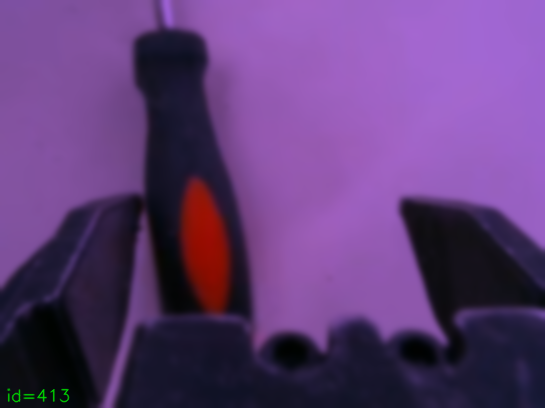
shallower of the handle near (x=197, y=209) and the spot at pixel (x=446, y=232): the spot at pixel (x=446, y=232)
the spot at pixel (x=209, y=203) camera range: 11.0 cm
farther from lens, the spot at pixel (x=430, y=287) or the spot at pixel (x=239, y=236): the spot at pixel (x=239, y=236)
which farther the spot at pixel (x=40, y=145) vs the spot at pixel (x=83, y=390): the spot at pixel (x=40, y=145)
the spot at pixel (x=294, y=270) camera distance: 12.6 cm
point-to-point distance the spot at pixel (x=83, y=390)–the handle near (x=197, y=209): 5.2 cm
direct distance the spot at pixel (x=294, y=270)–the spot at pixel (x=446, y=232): 5.1 cm
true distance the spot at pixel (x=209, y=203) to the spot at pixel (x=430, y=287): 5.6 cm
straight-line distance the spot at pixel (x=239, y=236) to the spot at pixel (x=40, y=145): 6.2 cm
